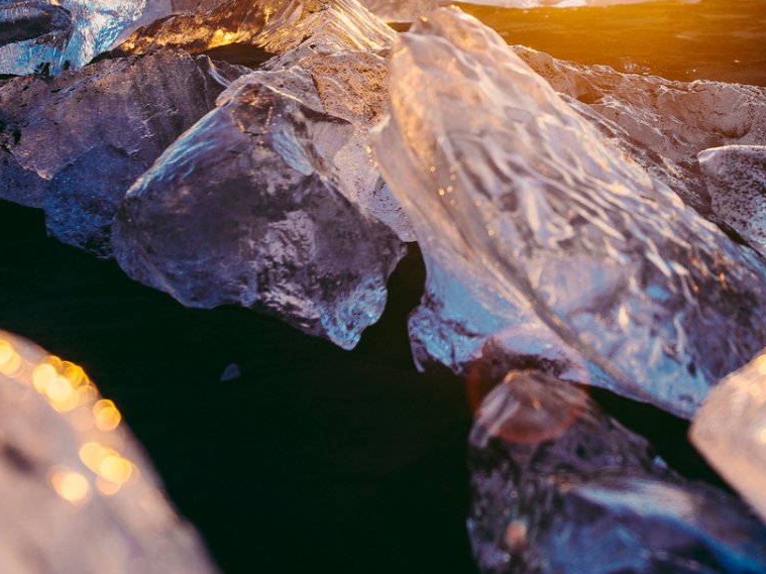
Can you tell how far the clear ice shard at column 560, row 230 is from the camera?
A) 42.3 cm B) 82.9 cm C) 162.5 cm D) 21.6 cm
C
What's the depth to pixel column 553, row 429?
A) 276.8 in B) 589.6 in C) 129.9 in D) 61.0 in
D
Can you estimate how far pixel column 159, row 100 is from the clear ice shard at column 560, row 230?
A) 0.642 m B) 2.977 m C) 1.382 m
A
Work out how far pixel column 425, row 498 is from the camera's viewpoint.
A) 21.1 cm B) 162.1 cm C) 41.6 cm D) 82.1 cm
B
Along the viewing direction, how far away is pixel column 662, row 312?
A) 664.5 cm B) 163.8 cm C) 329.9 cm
B
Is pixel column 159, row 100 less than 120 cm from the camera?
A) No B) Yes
A
